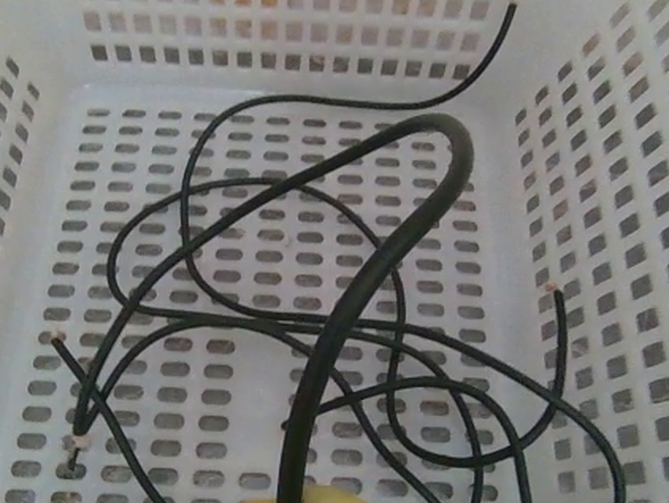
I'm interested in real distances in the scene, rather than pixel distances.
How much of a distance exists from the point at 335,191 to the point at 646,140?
4.46 inches

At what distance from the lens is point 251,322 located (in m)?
0.215

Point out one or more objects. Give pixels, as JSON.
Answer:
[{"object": "held cable", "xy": [362, 294]}]

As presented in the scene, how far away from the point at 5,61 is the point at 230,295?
12.3 cm

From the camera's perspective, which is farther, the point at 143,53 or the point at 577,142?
the point at 143,53

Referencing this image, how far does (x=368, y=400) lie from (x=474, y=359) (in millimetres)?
40

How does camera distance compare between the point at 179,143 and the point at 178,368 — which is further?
the point at 179,143

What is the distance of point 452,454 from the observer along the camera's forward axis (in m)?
0.216

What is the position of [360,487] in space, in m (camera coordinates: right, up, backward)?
(0.009, -0.081, -0.208)

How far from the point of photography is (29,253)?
0.764 ft

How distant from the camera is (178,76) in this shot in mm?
275

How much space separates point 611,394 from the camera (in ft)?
0.631

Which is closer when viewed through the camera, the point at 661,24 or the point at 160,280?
the point at 661,24

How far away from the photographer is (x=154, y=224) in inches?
9.69

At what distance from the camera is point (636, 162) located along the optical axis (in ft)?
0.660

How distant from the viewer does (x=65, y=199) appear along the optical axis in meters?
0.248

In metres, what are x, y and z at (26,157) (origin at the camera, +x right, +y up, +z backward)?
(-0.122, 0.037, -0.241)

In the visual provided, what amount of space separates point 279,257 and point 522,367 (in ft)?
0.326
